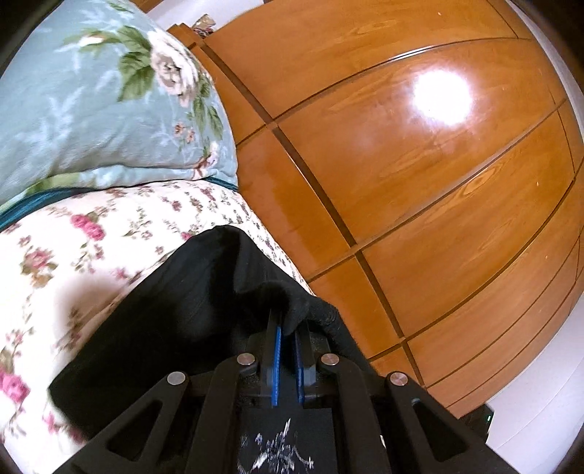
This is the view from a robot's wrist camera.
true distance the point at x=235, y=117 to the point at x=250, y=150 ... 0.096 m
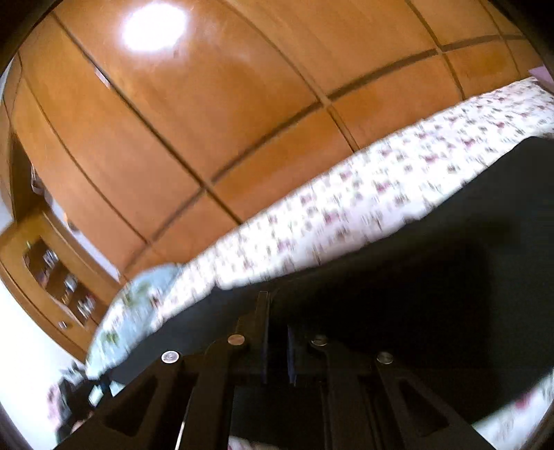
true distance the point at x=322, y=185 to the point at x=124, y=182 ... 0.652 m
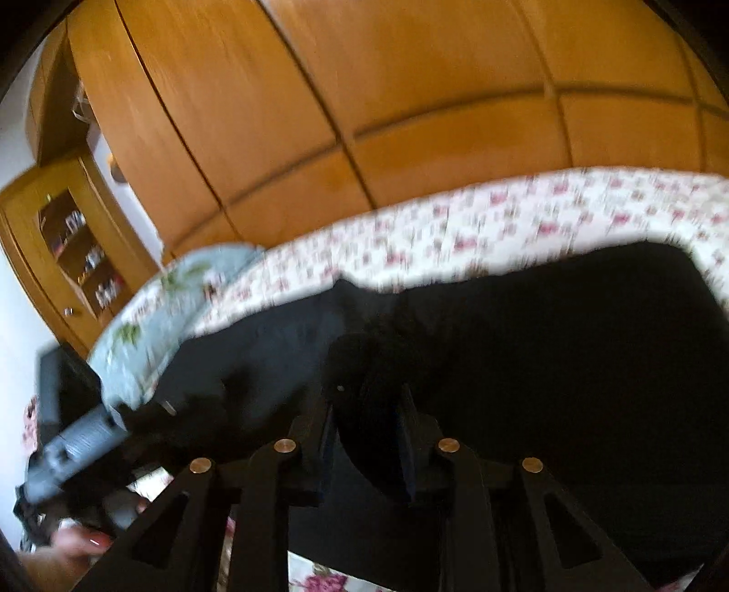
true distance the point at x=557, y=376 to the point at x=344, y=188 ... 0.504 m
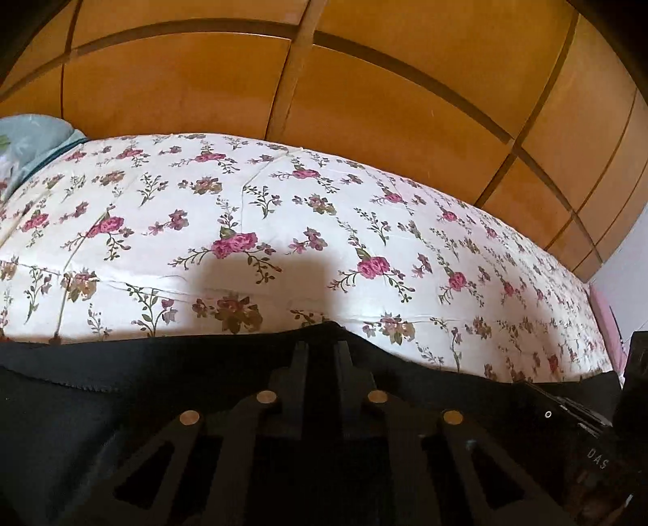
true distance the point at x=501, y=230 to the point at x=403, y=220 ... 0.257 m
